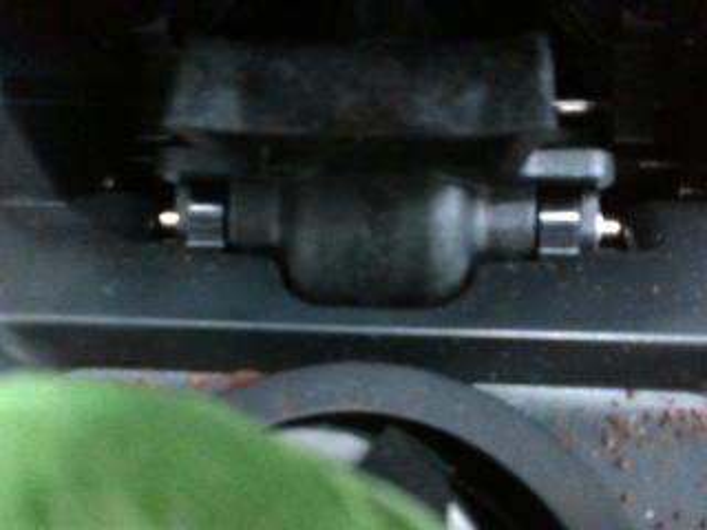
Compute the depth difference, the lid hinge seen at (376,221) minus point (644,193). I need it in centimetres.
-2 centimetres.

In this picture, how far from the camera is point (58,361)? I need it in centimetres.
8 centimetres.

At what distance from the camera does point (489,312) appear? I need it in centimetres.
8 centimetres.

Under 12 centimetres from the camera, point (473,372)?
Yes.

